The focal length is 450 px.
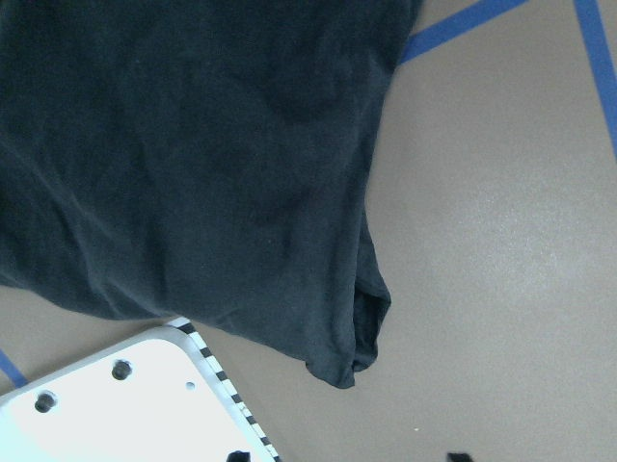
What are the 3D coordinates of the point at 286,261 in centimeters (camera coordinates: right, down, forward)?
(-1.3, 1.8, 24.8)

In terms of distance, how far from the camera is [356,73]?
221 mm

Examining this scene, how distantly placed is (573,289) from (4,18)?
13.33 inches

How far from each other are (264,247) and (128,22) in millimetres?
132

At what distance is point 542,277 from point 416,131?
0.380 feet

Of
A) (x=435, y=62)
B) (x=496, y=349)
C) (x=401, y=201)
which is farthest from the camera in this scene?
(x=496, y=349)

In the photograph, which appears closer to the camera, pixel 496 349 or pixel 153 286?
pixel 153 286

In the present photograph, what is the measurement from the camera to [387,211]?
24.7cm

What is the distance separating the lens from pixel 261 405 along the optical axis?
0.300 m

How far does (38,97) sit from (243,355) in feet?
0.608

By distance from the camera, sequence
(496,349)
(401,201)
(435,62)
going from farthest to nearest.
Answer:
(496,349) → (401,201) → (435,62)

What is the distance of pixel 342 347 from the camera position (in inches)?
10.60

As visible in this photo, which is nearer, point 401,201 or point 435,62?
point 435,62

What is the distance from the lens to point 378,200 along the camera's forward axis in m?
0.244

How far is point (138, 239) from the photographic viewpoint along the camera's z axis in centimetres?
24.9

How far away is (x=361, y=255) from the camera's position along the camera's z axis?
0.838 feet

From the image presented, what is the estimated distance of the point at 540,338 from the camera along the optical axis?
27.4cm

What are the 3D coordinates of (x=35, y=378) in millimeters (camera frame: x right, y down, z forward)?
(-190, 104, 308)

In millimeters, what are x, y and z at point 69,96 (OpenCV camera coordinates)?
(-125, -70, 232)

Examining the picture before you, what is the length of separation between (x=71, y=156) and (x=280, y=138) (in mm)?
113

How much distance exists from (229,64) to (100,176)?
0.303 ft

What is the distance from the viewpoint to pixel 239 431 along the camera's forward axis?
31.0 cm

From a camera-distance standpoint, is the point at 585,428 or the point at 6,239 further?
the point at 585,428
